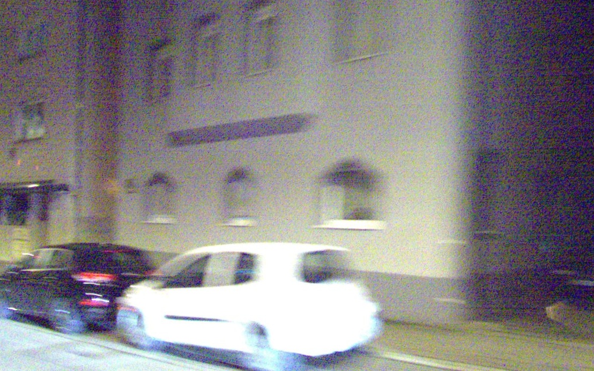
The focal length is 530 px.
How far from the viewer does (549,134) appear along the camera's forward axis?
13194mm

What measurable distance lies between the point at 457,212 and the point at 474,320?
191 cm

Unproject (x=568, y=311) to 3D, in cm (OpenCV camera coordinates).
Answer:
(518, 235, 1029)

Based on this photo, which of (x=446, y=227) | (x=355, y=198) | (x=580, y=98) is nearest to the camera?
(x=446, y=227)

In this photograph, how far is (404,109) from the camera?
9.29 meters

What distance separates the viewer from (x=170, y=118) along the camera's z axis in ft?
41.4

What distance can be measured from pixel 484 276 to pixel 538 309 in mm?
1575

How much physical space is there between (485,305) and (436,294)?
1.80 m

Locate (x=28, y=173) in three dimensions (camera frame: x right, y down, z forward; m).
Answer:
(-9.39, -0.39, 18.40)

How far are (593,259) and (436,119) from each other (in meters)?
6.33

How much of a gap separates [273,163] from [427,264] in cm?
386

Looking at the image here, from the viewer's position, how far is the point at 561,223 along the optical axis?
14065 mm

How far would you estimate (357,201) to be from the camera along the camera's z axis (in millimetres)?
10403

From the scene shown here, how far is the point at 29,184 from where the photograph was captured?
18.4m

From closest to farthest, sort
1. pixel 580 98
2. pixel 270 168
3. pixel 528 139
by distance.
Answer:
1. pixel 270 168
2. pixel 528 139
3. pixel 580 98

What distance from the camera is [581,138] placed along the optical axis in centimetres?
1576

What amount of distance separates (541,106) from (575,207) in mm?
4178

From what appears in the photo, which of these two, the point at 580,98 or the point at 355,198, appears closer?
the point at 355,198

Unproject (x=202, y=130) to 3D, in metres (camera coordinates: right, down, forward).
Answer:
(-2.15, -1.20, 12.19)

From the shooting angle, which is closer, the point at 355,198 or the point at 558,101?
the point at 355,198

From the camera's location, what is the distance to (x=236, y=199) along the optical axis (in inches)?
474

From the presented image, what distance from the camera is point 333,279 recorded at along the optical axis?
251 inches

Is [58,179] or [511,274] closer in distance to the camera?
[511,274]
